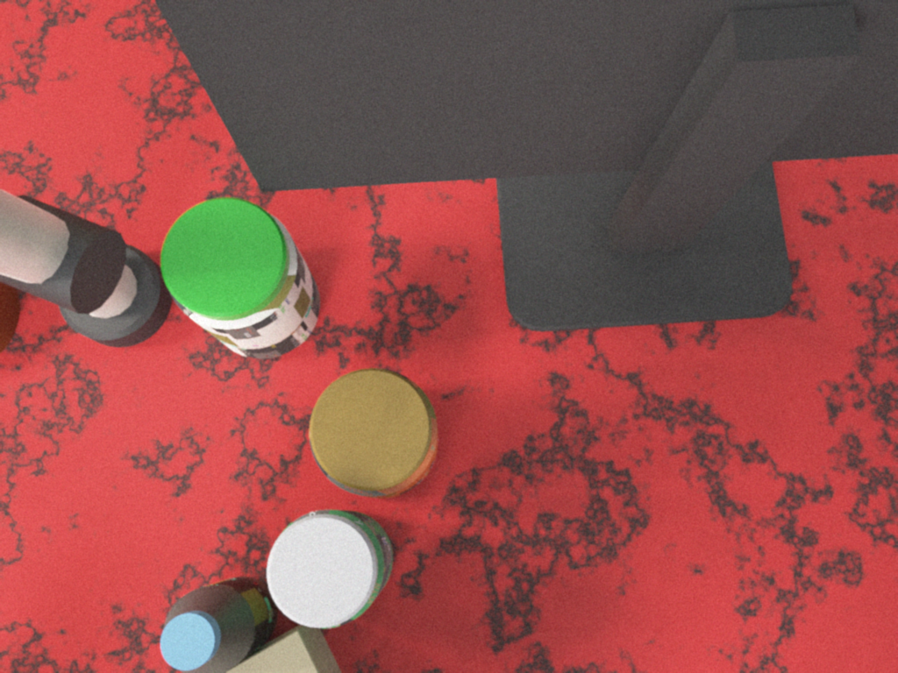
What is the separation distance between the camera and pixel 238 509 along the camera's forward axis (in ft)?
1.90

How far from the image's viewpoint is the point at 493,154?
48.4 centimetres

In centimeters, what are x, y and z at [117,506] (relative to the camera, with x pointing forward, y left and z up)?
(57.8, 24.0, -12.3)

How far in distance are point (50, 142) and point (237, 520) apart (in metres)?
0.34

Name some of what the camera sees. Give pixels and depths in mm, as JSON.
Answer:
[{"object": "bottle", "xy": [218, 625], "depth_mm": 461}]

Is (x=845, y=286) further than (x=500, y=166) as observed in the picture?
Yes

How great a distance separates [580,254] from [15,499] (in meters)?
0.46

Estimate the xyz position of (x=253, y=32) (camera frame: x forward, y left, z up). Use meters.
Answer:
(0.348, 0.086, 0.133)

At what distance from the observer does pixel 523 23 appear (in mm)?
355

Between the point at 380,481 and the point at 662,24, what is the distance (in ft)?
0.97

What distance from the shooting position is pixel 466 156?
0.48 meters

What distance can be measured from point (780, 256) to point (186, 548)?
49.4 centimetres

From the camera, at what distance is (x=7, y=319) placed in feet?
1.94

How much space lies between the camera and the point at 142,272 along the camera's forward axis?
580 millimetres

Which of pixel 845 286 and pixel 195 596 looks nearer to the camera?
pixel 195 596

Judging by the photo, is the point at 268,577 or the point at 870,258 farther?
the point at 870,258

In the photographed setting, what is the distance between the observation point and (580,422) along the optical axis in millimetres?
594

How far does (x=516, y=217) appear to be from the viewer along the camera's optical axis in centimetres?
61.8
